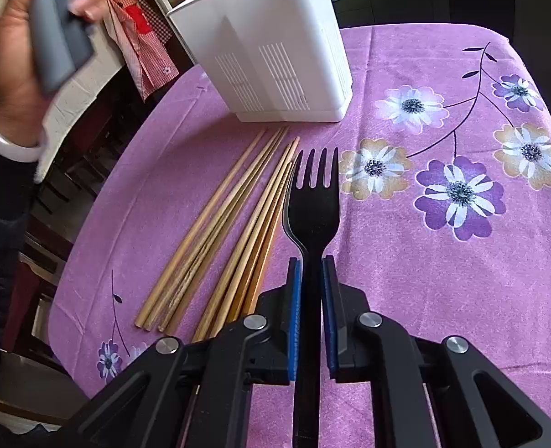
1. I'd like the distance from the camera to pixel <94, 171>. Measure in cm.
~201.3cm
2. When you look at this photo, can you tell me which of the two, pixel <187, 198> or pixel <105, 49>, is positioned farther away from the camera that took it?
pixel <105, 49>
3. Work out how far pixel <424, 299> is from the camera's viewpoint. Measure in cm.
~15.4cm
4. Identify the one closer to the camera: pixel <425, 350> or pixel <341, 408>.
pixel <425, 350>
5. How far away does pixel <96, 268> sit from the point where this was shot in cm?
~30.4cm
